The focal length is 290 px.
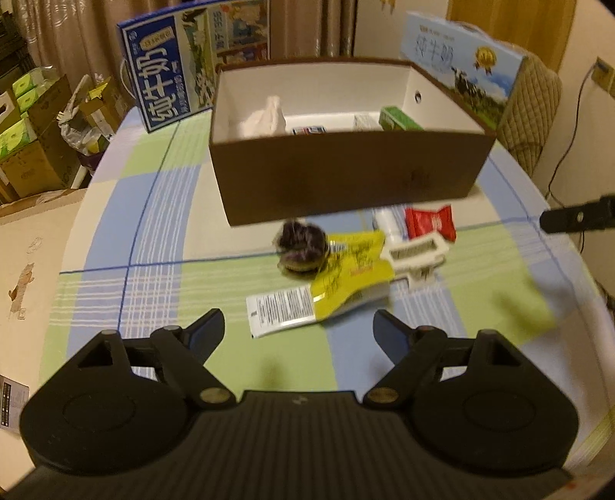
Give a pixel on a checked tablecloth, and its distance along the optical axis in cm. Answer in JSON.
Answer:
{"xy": [161, 215], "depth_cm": 34.6}

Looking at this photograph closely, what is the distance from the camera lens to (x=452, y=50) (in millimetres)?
428

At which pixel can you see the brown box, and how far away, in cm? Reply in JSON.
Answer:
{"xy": [346, 185], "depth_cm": 31.1}

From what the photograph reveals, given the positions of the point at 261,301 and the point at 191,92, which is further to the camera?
the point at 191,92

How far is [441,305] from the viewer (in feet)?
0.908

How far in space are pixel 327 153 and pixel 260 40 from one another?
373 millimetres

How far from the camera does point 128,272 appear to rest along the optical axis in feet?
0.968

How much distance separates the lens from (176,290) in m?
0.286

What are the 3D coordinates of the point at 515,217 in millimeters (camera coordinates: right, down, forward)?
(336, -41, 354)

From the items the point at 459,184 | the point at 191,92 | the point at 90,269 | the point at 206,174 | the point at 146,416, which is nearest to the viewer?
the point at 146,416

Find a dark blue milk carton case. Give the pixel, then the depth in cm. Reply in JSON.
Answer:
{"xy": [191, 58], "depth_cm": 40.4}

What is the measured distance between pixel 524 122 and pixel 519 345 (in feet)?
2.558

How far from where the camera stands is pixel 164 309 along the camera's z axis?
0.891ft

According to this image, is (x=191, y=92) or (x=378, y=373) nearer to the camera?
(x=378, y=373)

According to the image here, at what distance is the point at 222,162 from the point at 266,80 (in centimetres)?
24.9

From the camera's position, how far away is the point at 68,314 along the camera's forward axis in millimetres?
255

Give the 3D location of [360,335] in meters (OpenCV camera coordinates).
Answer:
(0.058, 0.087, 0.259)

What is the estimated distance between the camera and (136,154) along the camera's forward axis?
0.427 m

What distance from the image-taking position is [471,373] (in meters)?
0.061

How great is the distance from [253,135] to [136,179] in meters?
0.198
